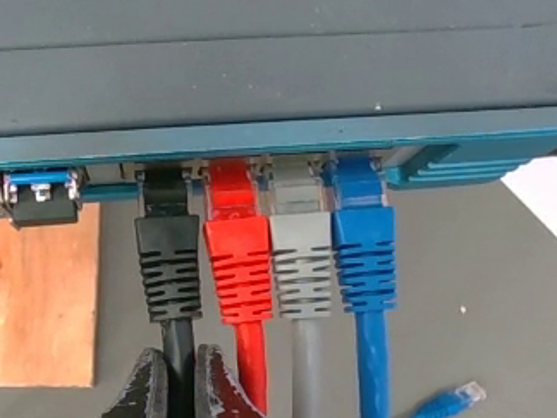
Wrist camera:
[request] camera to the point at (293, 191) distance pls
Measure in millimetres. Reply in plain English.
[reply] The point at (293, 191) sits 143mm from the camera.
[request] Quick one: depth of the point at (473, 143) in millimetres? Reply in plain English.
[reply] The image puts the point at (473, 143) at a depth of 141mm.
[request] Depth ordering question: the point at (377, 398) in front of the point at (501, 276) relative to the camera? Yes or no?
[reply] Yes
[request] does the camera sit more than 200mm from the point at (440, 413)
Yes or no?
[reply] Yes
